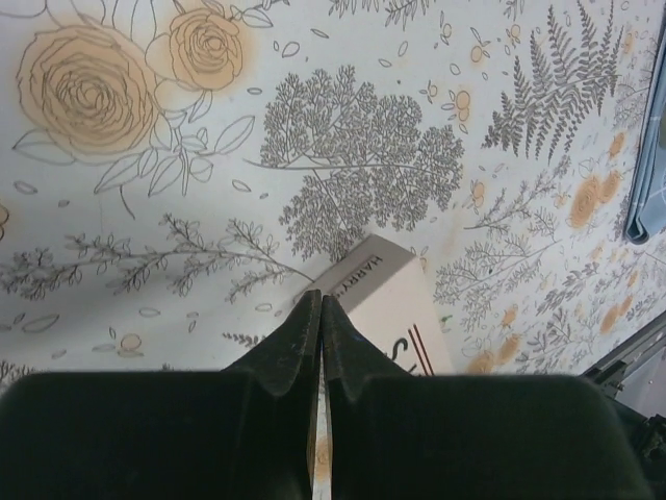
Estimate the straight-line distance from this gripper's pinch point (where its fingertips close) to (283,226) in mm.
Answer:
50

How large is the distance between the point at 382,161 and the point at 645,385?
2.596ft

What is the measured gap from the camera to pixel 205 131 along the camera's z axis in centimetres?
15.2

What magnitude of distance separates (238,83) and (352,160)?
0.212 feet

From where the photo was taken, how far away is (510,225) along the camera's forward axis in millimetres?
291

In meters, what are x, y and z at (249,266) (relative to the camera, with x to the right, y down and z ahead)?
(-0.033, 0.005, 0.181)

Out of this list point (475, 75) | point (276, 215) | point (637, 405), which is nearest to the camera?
point (276, 215)

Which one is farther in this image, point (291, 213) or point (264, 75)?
point (291, 213)

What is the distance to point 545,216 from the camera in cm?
31.5

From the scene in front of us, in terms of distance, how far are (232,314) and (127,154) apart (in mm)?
81

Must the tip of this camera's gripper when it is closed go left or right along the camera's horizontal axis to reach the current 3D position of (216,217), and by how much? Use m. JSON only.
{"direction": "left", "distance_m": 0.042}

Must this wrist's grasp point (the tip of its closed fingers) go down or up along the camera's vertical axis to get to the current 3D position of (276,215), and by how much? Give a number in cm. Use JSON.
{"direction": "up", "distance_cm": 3.5}

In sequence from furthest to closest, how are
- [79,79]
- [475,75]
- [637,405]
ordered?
[637,405] > [475,75] > [79,79]

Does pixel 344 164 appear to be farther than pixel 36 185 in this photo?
Yes

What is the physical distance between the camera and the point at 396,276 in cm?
19.1

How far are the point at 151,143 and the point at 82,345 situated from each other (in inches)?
3.14

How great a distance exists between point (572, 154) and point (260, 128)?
260 millimetres

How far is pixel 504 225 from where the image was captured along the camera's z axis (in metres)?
0.287

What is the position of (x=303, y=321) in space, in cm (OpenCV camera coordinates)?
(-0.6, 1.8, 11.2)

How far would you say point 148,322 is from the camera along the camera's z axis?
0.538 ft

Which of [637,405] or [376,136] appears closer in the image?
[376,136]

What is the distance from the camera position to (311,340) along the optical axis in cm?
9.9

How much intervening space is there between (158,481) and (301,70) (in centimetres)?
16.3

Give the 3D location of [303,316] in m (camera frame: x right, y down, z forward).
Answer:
(-0.006, 0.018, 0.116)

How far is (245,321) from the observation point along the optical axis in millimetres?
190

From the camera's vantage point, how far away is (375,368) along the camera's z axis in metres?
0.082

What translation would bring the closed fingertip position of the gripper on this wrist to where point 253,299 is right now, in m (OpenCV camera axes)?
(-0.032, 0.003, 0.039)
